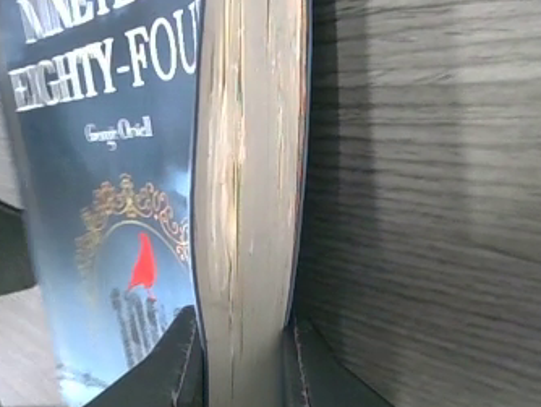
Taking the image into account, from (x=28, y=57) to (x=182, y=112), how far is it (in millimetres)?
83

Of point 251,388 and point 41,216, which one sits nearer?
point 251,388

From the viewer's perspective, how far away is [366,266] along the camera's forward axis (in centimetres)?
14.0

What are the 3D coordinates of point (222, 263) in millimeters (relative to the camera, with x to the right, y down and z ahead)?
(-10, 12, 126)

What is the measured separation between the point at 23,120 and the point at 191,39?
0.100 meters

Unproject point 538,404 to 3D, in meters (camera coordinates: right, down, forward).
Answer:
(0.049, 0.037, 0.114)

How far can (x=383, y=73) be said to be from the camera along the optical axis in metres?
0.127

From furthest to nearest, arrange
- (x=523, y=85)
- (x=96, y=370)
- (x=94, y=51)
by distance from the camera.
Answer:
(x=96, y=370)
(x=94, y=51)
(x=523, y=85)

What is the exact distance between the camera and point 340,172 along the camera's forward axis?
140 millimetres

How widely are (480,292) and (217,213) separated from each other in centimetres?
5.2

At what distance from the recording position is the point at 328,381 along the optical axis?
9.6cm

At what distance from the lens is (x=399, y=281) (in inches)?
5.26

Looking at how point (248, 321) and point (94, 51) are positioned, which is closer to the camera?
point (248, 321)

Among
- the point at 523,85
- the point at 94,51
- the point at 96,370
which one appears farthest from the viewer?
the point at 96,370

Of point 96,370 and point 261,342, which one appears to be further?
point 96,370

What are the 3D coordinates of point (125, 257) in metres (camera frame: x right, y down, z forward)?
(-0.041, 0.015, 0.178)

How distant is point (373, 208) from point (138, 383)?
0.210 feet

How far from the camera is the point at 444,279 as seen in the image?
125 millimetres

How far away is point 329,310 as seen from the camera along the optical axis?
15.1 centimetres

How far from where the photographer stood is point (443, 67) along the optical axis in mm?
117

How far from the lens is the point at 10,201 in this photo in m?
0.302

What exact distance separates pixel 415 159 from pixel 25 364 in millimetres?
291

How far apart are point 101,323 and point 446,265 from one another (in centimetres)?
12.1
